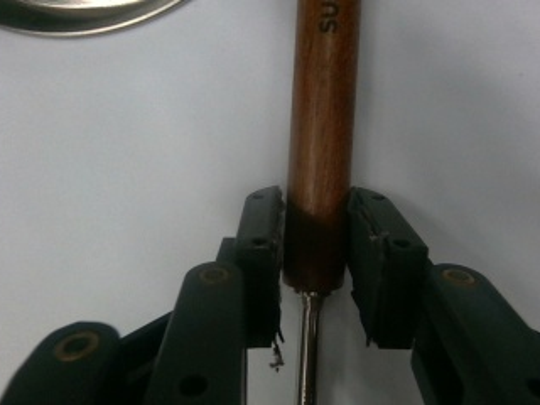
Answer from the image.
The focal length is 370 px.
> Report the depth value at the thin metal shaft at <307, 355>. Report lengths in millimeters. Tell me briefly.
94 mm or so.
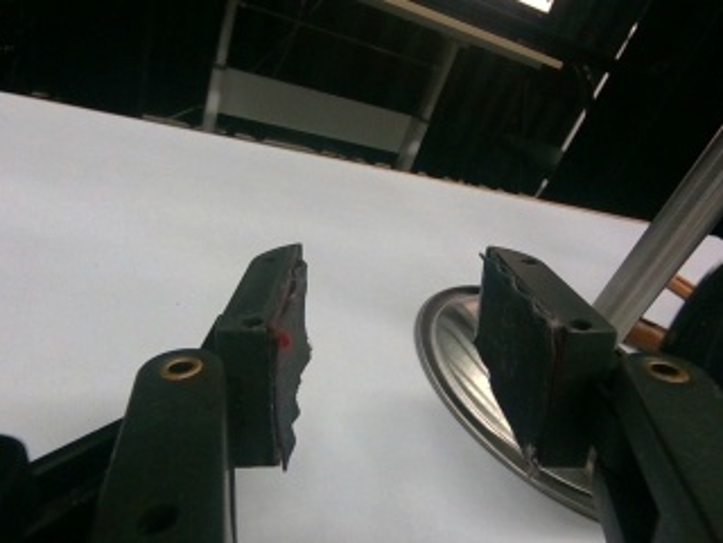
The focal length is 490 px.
> Report the depth value at the spot at <66, 44>. Report lengths in millimeters. Tell me briefly.
1509 mm or so.
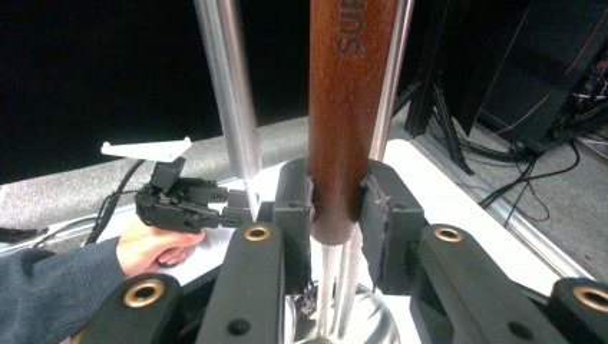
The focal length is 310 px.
> Report the depth value at the wooden handle at <352, 108>. Report lengths in millimeters. Tell me briefly.
76 mm or so.
